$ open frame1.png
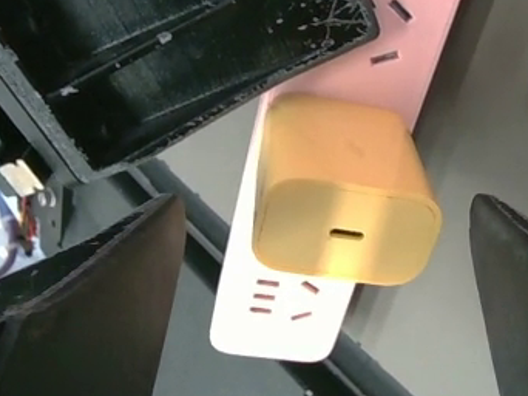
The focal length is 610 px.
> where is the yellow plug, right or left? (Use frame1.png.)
right
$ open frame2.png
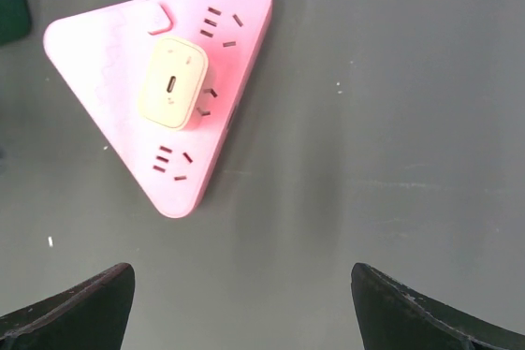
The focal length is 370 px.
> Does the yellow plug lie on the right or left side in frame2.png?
left
